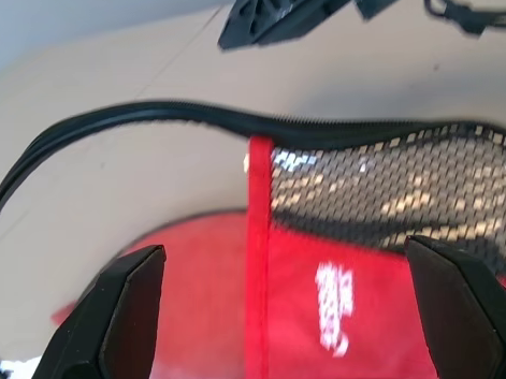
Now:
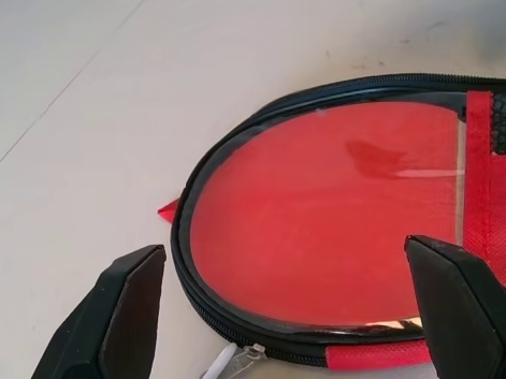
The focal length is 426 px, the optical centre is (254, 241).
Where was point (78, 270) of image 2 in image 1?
hidden
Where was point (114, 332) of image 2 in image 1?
on the gripper
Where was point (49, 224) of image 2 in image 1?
[34, 307]
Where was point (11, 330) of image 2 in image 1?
out of view
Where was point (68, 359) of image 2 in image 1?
on the gripper
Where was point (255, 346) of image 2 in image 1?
out of view
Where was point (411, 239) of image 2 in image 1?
on the gripper
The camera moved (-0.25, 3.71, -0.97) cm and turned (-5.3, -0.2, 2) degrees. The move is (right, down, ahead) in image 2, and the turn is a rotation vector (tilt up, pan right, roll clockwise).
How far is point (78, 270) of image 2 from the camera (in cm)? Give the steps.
Same point in image 1: hidden, so can't triangulate
Depth by eye ≈ 27.7 cm
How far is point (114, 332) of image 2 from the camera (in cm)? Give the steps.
Same point in image 1: it moves with the camera, so can't triangulate
Depth by eye ≈ 8.6 cm
